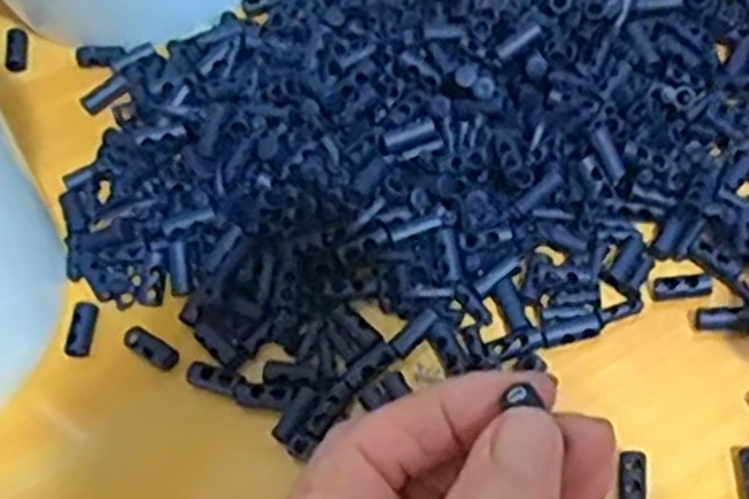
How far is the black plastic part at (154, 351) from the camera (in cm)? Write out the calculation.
Endpoints: (126, 331), (175, 365)
Physical size ≈ 2.0 cm
Size in the image = √((175 − 126)² + (365 − 331)²) = 60 px
Focal length ≈ 910 px
Distance from the camera = focal length × physical size / size in the image = 910 × 2.0 / 60 = 30.3 cm
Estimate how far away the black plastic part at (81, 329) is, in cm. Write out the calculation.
Endpoints: (87, 302), (75, 357)
Physical size ≈ 1.9 cm
Size in the image = √((87 − 75)² + (357 − 302)²) = 56 px
Distance from the camera = focal length × physical size / size in the image = 910 × 1.9 / 56 = 30.9 cm
